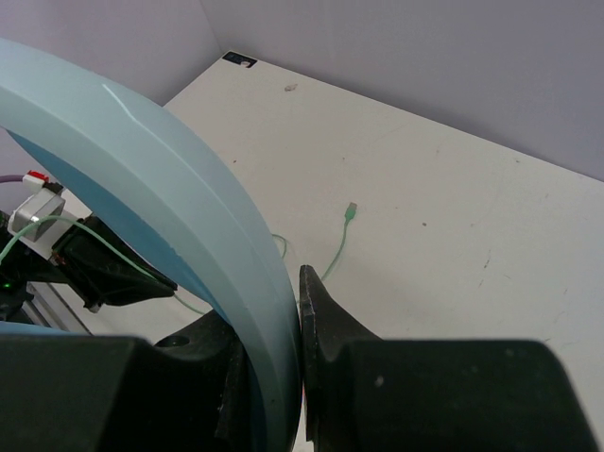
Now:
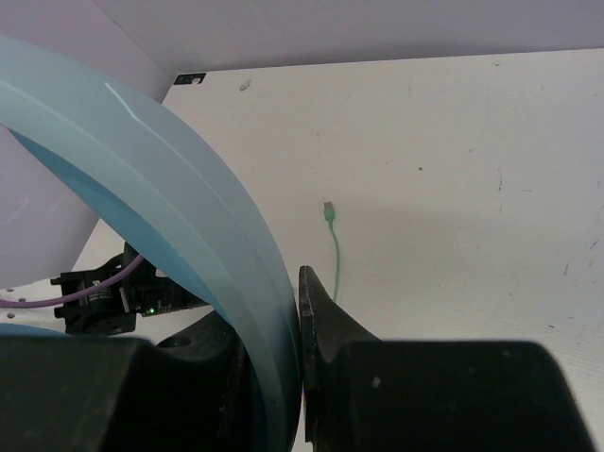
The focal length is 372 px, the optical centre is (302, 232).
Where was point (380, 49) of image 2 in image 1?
[424, 107]
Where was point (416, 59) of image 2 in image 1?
[451, 128]
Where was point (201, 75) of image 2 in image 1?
[252, 61]
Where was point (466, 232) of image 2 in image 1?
[445, 293]
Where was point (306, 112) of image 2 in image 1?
[339, 135]
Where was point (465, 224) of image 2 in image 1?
[447, 286]
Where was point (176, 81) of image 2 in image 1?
[225, 56]
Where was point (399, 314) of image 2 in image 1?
hidden
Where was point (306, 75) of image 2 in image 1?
[350, 101]
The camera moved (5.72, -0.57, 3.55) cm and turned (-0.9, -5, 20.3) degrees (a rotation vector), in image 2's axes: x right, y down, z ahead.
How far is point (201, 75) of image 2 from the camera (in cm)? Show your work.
Same point in image 1: (252, 61)
Lens distortion: small
Corrected for the turn = (252, 61) rotated by (0.9, 5, -20.3) degrees = (227, 79)
Parallax in x = 227 − 201 = 26 px
Pixels from centre = 227 − 302 = -75 px
Depth = (focal length × move right − pixels from centre × move ahead) ÷ parallax = (372 × 5.72 − (-75) × 3.55) ÷ 26 = (2127.84 − (-266.25)) ÷ 26 = 2394.09 ÷ 26 = 92.1 cm
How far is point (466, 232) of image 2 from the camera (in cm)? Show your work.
Same point in image 1: (445, 293)
Lens distortion: small
Corrected for the turn = (445, 293) rotated by (0.9, 5, -20.3) degrees = (495, 228)
Parallax in x = 495 − 466 = 29 px
Pixels from centre = 495 − 302 = 193 px
Depth = (focal length × move right − pixels from centre × move ahead) ÷ parallax = (372 × 5.72 − 193 × 3.55) ÷ 29 = (2127.84 − 685.15) ÷ 29 = 1442.69 ÷ 29 = 49.7 cm
